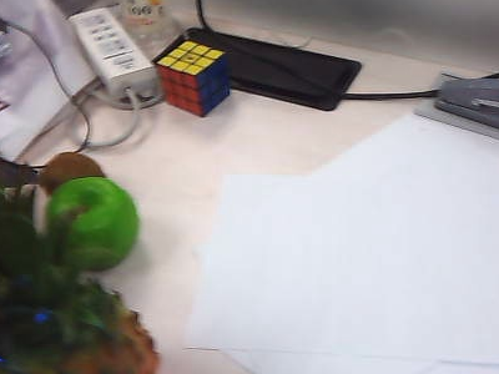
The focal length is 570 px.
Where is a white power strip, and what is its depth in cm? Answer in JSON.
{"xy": [119, 61], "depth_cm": 69.0}
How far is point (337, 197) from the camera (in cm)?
58.2
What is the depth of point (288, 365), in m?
0.455
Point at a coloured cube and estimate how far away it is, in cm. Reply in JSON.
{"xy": [193, 71], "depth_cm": 64.4}
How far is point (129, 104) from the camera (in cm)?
69.3
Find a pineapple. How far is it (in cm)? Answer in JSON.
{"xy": [69, 357], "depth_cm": 33.3}
